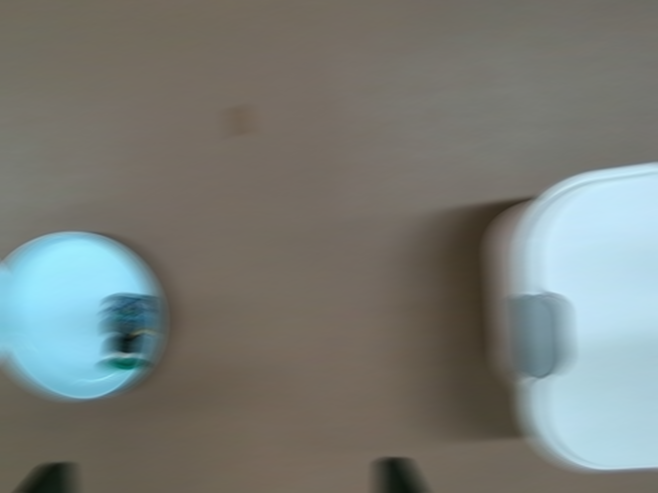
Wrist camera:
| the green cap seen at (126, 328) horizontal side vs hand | left |
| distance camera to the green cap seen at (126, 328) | 54.2 centimetres |
